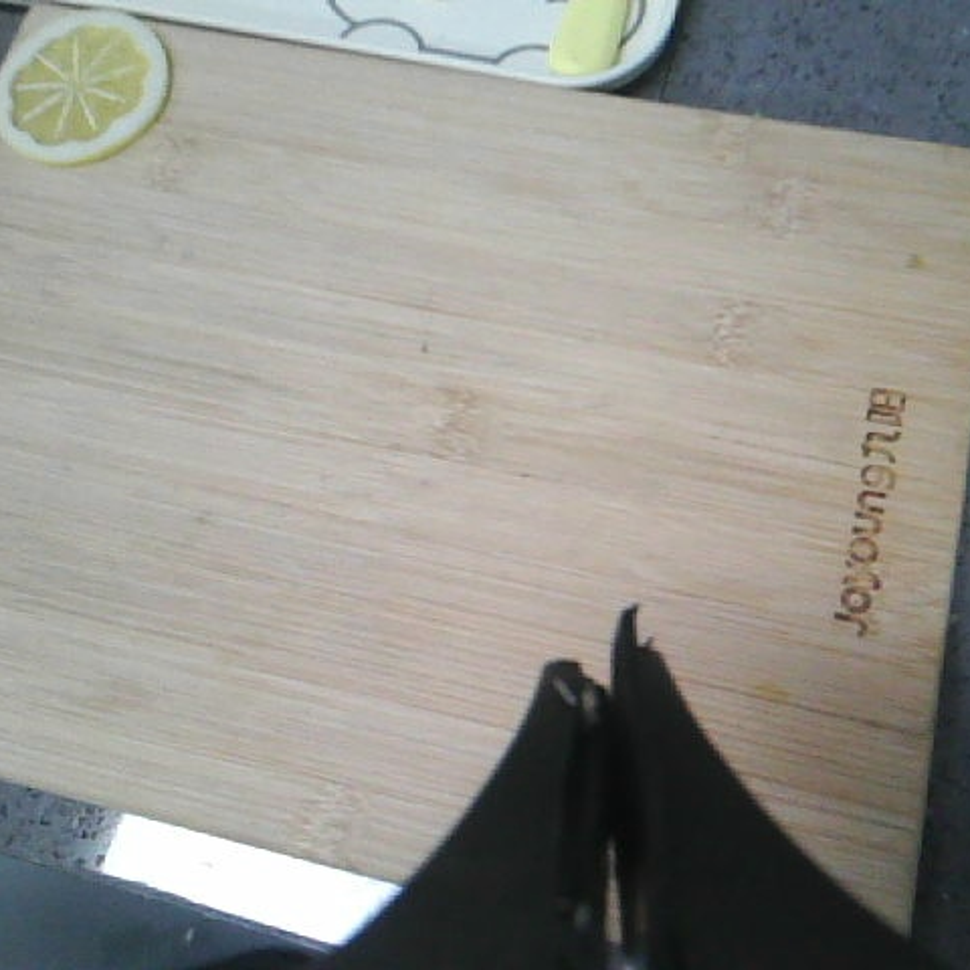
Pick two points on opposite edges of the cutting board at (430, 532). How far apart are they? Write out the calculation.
Physical size ≈ 23.9 cm
Edge pixels: (386, 878), (489, 80)
Size in pixels = √((489 − 386)² + (878 − 80)²) = 805 px
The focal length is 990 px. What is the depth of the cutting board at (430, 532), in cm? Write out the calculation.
Distance = focal length × physical size / size in pixels = 990 × 23.9 / 805 = 29.4 cm
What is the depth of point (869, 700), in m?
0.25
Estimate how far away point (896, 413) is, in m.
0.28
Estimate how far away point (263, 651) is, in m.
0.27
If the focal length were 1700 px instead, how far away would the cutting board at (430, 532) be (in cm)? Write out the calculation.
Distance = focal length × physical size / size in pixels = 1700 × 23.9 / 805 = 50.5 cm
